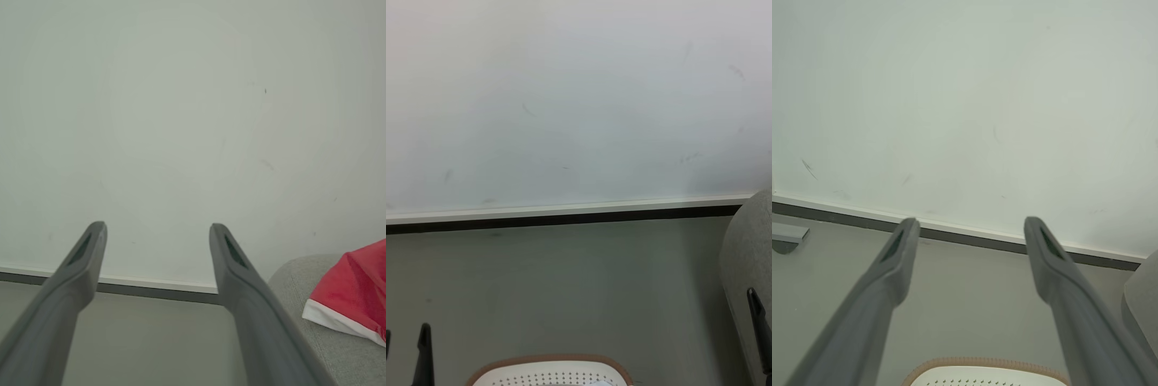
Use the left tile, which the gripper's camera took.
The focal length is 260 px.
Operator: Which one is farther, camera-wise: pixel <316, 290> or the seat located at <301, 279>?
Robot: The seat located at <301, 279>.
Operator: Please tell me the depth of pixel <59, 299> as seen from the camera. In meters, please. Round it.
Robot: Roughly 0.07m.
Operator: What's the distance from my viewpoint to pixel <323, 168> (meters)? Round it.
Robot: Roughly 0.64m.
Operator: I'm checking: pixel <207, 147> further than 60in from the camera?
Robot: No.
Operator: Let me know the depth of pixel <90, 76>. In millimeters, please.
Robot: Roughly 618mm.
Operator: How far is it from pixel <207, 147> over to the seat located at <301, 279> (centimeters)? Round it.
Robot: Roughly 36cm.
